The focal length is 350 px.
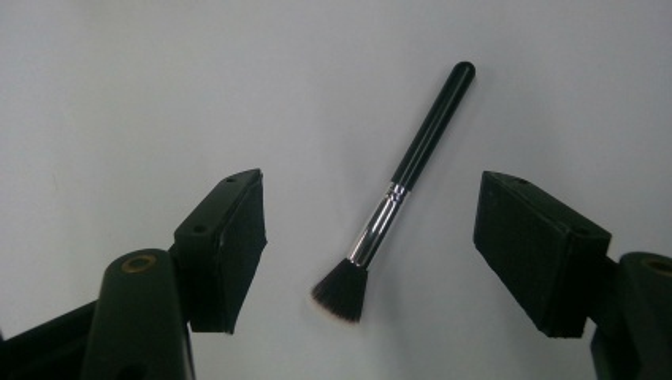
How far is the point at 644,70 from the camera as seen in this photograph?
0.580 ft

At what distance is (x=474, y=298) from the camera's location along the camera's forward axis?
180 millimetres

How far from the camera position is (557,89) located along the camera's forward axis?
182 mm

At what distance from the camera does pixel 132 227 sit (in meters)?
0.207

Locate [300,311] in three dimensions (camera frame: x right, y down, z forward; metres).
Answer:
(-0.020, 0.068, 0.192)

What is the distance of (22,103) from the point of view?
0.221 metres

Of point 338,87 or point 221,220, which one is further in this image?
point 338,87

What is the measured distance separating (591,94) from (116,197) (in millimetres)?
277

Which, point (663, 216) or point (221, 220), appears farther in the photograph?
point (663, 216)

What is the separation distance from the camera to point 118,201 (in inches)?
8.25

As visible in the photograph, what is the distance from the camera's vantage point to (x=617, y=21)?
180 millimetres

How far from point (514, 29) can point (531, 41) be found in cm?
1.2

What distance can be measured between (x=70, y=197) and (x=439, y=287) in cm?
22.9

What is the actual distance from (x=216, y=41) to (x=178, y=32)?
0.086ft

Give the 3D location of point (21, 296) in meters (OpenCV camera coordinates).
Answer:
(-0.197, 0.067, 0.214)

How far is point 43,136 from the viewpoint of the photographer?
0.218 metres

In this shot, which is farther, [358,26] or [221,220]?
[358,26]

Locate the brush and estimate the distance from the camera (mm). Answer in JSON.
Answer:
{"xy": [406, 174], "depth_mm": 178}
